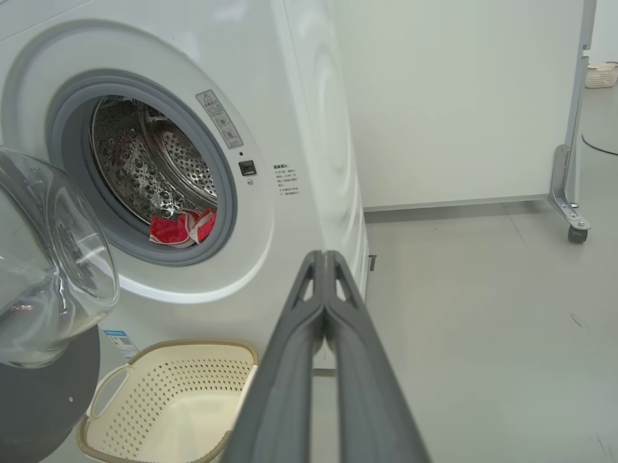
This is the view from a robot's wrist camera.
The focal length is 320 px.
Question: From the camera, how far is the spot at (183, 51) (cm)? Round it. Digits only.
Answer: 35

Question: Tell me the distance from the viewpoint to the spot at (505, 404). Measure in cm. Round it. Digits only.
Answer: 48

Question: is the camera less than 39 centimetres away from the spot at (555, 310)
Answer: no

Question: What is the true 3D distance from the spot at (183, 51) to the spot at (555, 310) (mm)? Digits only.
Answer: 753

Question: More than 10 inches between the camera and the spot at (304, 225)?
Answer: yes

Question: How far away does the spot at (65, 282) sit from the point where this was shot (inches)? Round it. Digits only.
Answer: 13

